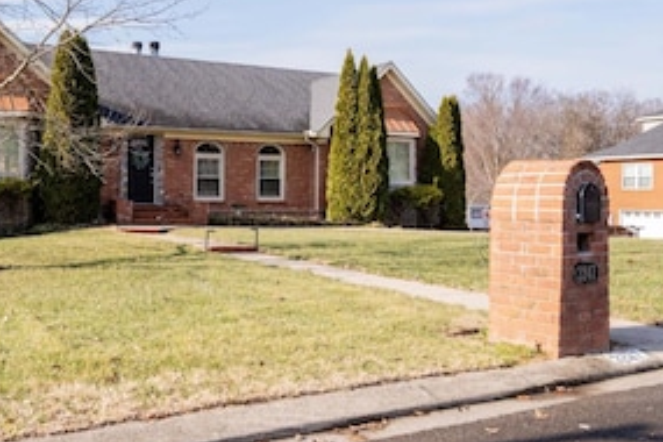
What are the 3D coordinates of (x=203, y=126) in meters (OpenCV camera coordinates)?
(-3.81, -2.79, 23.43)

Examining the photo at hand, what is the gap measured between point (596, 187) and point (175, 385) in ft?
12.0

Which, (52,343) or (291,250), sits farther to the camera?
(291,250)

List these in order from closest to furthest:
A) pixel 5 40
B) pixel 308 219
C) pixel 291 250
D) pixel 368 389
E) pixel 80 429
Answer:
pixel 80 429 < pixel 368 389 < pixel 291 250 < pixel 5 40 < pixel 308 219

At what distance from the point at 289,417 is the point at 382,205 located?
19.8 m

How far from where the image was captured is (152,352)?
19.8 ft

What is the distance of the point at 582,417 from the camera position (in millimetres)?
5192

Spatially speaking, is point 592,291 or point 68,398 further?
point 592,291

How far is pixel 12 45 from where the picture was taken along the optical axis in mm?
18962

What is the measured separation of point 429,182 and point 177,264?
1604 cm

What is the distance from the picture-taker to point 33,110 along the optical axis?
19.8 m

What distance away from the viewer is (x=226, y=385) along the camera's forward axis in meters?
5.28

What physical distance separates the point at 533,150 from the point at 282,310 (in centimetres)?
5827

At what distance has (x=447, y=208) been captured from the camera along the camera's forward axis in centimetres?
2712

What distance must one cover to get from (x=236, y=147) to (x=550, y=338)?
18.6 m

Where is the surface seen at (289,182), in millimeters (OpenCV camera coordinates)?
(-1378, -1217, 25359)

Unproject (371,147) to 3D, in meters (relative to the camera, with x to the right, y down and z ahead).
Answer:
(1.10, -2.19, 24.24)

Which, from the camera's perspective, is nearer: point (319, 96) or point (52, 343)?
point (52, 343)

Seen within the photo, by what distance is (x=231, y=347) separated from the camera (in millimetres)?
6272

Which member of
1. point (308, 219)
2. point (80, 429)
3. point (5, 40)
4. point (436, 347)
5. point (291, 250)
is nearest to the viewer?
point (80, 429)

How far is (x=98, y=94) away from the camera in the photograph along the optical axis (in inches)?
872

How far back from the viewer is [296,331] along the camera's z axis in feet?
22.9

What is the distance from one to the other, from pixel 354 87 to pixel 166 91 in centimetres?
577
